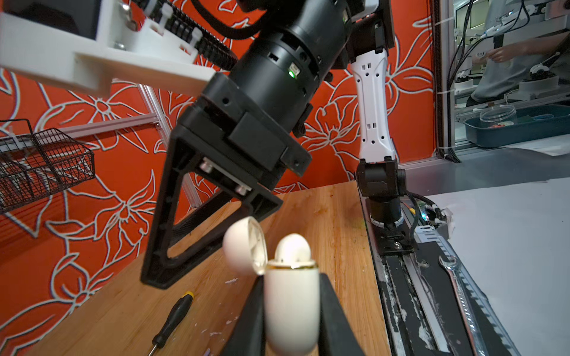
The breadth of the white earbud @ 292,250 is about 0.5 in.
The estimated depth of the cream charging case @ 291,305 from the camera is 2.7 in.
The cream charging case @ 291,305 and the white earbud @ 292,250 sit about 0.7 in from each other.
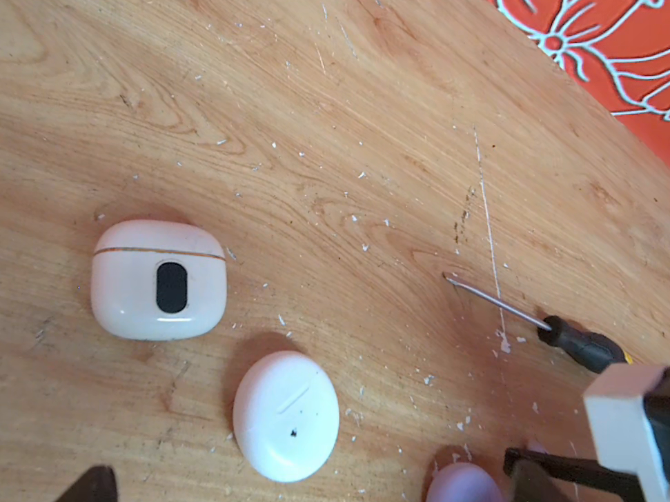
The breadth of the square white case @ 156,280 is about 2.1 in.
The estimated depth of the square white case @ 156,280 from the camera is 7.1 in.
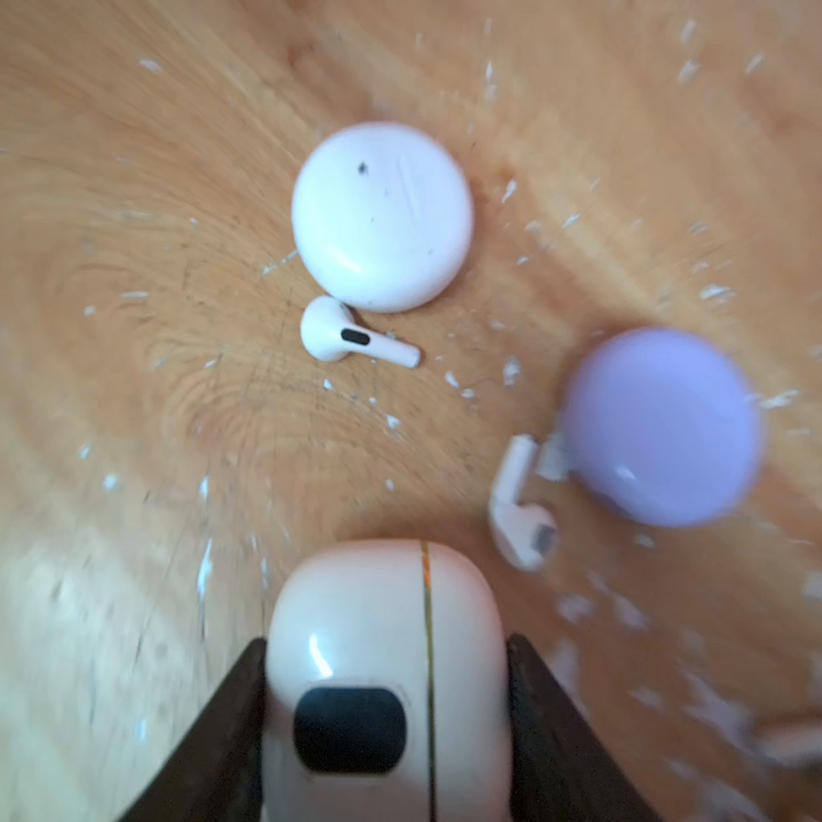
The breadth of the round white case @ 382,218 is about 1.9 in.
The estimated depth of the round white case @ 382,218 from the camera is 4.7 in.
